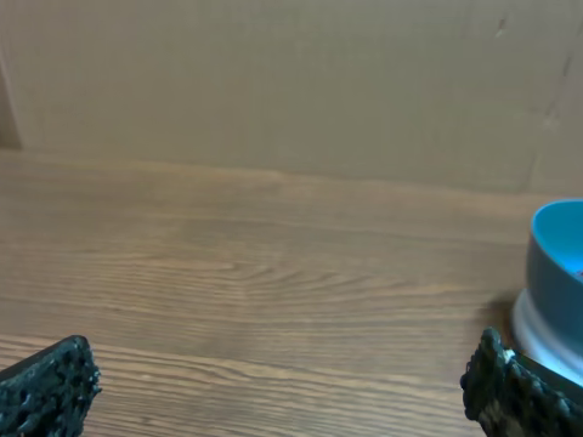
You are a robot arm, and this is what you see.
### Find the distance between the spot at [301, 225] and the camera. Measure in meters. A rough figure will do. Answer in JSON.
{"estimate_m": 0.49}

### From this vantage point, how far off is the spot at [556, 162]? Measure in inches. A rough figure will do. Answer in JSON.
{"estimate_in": 23}

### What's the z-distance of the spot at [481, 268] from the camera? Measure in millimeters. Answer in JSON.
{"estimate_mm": 425}

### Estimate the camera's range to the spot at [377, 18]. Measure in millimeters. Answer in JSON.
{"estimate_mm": 520}

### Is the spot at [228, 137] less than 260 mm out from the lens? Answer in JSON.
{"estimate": false}

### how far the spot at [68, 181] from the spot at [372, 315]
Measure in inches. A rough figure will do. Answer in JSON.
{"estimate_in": 18}

